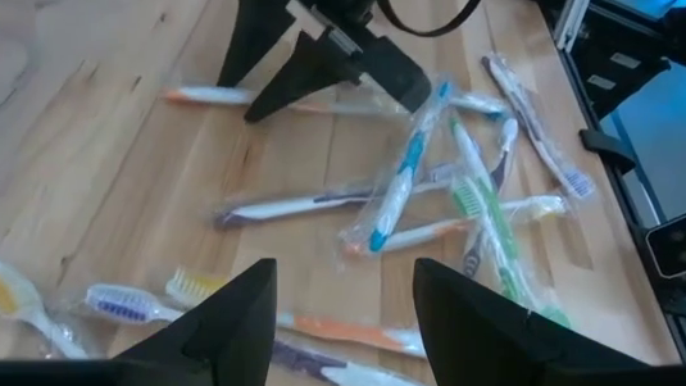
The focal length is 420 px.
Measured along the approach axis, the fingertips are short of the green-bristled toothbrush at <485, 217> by 0.153 m.
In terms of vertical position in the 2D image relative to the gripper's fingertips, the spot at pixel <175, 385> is further down.
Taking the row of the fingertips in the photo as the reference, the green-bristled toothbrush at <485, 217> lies above it.
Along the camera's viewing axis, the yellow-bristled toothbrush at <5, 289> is 0.177 m out.
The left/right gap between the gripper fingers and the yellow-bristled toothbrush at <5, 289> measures 0.143 m to the left.
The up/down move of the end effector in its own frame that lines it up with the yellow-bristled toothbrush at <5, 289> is 0.040 m down.
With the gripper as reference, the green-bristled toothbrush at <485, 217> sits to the right.
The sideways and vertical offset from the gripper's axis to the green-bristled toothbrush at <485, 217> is 0.100 m to the right and 0.044 m down.
